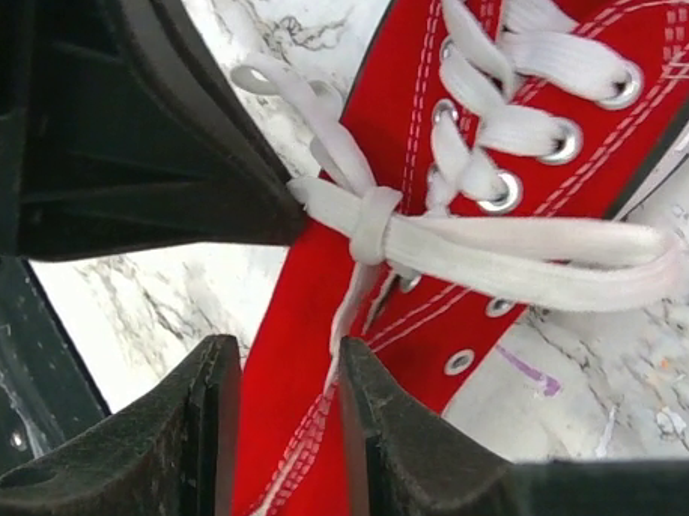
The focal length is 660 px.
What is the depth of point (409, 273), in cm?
15.7
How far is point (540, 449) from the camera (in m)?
0.20
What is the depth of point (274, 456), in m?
0.20
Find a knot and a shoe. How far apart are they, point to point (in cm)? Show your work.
Knot: at (379, 200), depth: about 15.9 cm
Shoe: at (584, 35), depth: about 13.4 cm
Difference in the image plane: about 5.1 cm
Depth difference = 15.9 - 13.4 = 2.5 cm
Straight-line distance = sqrt(difference in the image plane^2 + depth difference^2) = sqrt(5.1^2 + 2.5^2) = 5.7 cm
